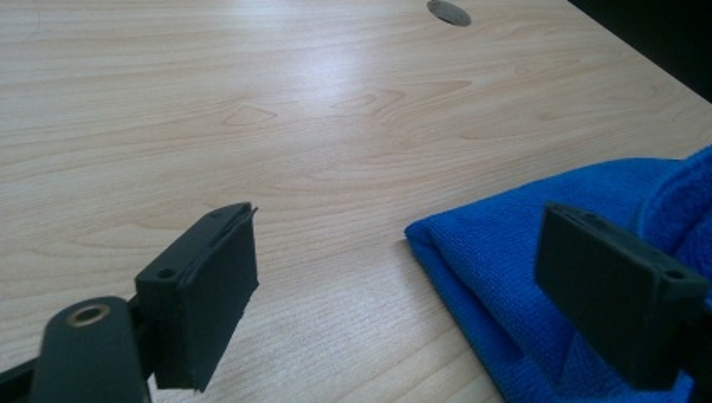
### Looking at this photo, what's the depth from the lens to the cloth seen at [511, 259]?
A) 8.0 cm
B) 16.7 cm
B

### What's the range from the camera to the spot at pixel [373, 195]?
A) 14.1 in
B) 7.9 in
B

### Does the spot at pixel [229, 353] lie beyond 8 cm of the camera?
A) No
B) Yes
B

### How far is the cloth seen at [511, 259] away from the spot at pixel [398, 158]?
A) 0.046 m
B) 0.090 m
B

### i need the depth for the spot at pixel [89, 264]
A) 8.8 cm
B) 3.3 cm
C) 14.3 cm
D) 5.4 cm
C

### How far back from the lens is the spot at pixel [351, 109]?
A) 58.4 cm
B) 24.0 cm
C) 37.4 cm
B

